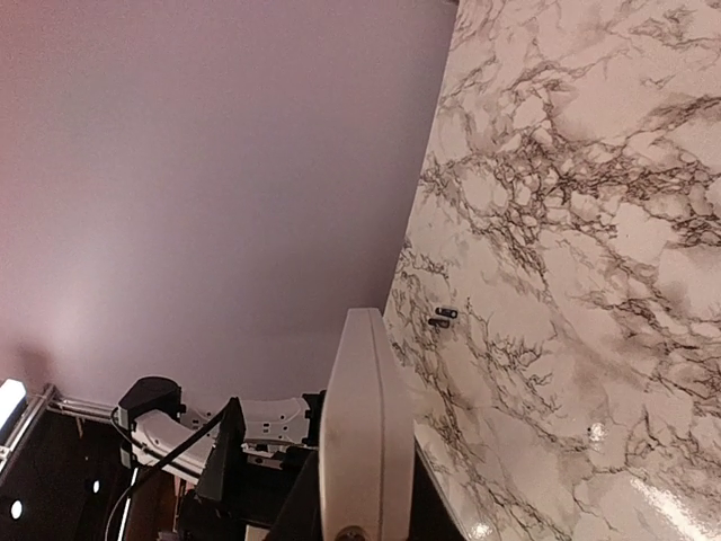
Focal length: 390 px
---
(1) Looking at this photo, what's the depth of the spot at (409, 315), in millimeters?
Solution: Approximately 621 mm
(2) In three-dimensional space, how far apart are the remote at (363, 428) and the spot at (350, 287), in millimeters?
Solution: Approximately 712 mm
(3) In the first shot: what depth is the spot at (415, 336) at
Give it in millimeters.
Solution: Approximately 588 mm
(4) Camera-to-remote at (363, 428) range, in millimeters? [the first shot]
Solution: Approximately 60 mm
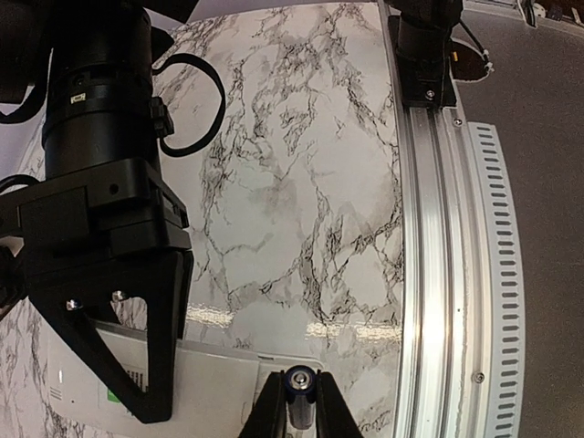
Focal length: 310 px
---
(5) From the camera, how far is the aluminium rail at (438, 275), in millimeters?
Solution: Approximately 265 mm
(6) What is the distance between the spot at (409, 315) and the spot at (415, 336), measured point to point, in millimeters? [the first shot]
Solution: Approximately 45 mm
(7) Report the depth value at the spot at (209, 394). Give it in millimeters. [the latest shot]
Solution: Approximately 119 mm
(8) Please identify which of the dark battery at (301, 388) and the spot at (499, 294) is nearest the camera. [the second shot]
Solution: The dark battery at (301, 388)
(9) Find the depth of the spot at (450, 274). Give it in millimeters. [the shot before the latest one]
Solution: Approximately 518 mm
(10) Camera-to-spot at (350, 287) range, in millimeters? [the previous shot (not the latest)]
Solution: Approximately 771 mm
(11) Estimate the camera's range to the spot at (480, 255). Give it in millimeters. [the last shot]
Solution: Approximately 263 mm
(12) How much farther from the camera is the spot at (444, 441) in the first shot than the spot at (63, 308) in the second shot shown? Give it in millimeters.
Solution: 365 mm
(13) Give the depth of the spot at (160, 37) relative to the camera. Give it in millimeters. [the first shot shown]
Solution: Approximately 551 mm
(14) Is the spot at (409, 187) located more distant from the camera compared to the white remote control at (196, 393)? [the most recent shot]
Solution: Yes
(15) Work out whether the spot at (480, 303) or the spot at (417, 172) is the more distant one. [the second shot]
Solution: The spot at (417, 172)
